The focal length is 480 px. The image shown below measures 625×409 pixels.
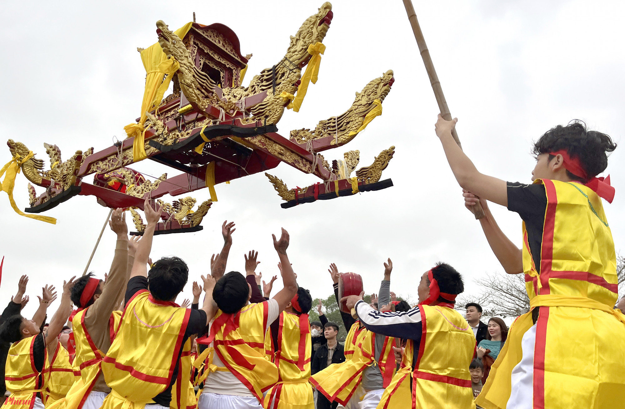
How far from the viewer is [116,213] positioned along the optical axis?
300cm

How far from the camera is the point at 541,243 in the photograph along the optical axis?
65.4 inches

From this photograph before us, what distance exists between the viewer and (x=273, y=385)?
377cm

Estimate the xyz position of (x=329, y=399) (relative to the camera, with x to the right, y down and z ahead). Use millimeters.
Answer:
(160, 1831, 4543)

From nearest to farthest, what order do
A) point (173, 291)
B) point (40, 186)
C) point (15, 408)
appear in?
point (173, 291)
point (15, 408)
point (40, 186)

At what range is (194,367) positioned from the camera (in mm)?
4816

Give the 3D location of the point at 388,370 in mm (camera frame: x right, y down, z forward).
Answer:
(651, 1430, 4168)

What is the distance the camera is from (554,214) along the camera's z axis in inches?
64.3

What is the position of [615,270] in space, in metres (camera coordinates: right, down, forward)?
(1.06, 0.23, 1.70)

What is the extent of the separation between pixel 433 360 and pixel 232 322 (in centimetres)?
138

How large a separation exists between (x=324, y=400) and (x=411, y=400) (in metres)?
3.54

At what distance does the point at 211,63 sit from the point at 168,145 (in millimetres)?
1294

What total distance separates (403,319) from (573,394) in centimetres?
158

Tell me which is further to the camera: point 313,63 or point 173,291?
point 313,63

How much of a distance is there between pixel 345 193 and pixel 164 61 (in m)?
2.35

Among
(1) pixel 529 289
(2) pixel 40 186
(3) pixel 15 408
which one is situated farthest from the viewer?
(2) pixel 40 186

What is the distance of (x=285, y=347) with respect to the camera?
4199 mm

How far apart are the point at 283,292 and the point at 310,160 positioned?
87.8 inches

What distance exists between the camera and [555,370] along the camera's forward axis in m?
1.50

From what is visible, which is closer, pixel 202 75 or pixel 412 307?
pixel 412 307

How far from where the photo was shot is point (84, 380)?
3.01 metres

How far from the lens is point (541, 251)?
1.64 m

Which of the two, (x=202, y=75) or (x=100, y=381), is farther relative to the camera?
(x=202, y=75)
